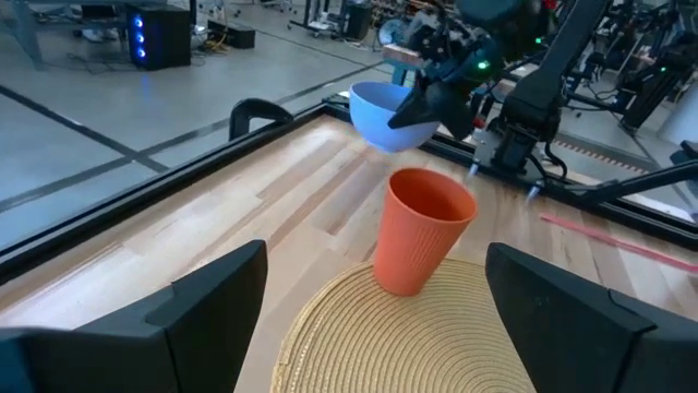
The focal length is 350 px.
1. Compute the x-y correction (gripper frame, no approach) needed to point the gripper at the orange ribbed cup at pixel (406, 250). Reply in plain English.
The in-plane displacement from the gripper axis to the orange ribbed cup at pixel (406, 250) amounts to 39 mm right and 96 mm down.
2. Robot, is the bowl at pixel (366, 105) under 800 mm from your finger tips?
Yes.
